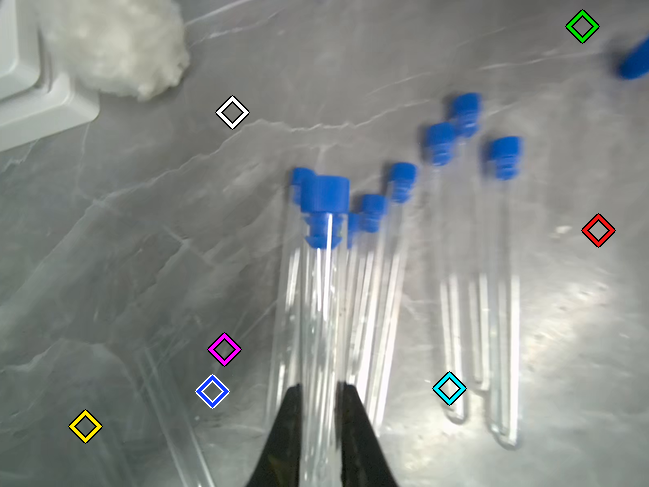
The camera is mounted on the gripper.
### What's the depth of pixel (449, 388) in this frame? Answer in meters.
0.16

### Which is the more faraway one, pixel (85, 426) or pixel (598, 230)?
pixel (85, 426)

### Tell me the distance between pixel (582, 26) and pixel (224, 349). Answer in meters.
0.29

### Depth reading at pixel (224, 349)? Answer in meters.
0.19

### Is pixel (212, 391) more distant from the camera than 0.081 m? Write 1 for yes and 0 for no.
1

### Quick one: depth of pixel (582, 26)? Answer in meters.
0.16

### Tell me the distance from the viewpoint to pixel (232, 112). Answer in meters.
0.20

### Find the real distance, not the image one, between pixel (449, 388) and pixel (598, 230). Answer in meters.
0.12

